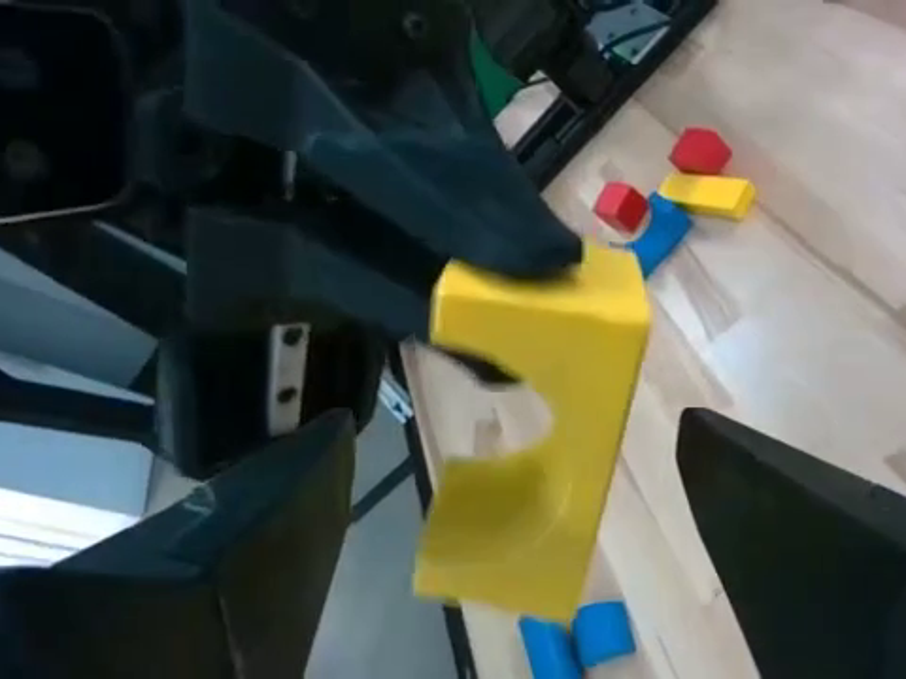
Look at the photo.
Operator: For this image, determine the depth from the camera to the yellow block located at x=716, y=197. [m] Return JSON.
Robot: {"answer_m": 0.453}
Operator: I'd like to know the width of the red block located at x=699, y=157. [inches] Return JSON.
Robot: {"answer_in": 1.6}
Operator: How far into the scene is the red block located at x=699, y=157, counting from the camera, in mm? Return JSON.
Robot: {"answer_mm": 469}
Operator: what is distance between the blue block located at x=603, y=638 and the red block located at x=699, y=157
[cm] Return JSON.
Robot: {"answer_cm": 35.2}
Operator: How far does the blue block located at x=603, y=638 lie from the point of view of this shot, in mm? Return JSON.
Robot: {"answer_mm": 385}
